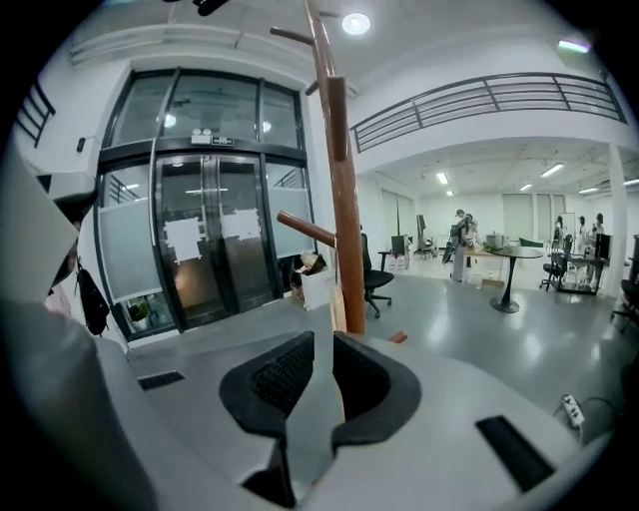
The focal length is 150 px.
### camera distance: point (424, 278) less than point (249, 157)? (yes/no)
No.

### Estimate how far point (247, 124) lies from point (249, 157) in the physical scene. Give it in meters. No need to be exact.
0.8 m.

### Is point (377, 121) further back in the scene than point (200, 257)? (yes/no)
Yes.

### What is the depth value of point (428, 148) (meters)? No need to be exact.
2.2 m.

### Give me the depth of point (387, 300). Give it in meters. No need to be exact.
2.4 m.

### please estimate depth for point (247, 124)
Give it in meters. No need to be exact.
2.2 m.

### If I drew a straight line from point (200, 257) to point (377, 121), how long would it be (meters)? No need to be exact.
4.7 m.

